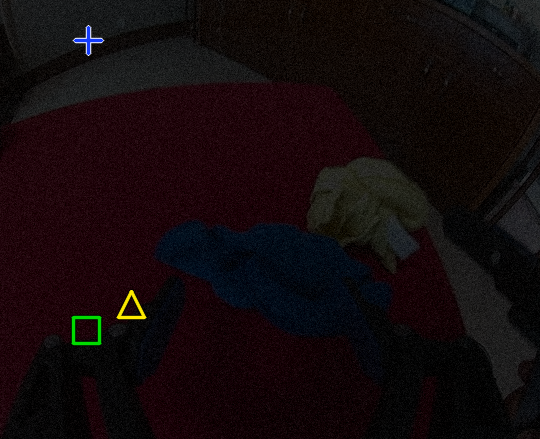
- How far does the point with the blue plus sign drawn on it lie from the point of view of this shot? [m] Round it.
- 1.35 metres
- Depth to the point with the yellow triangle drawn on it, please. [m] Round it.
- 0.14 metres
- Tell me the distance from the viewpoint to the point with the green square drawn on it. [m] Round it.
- 0.12 metres
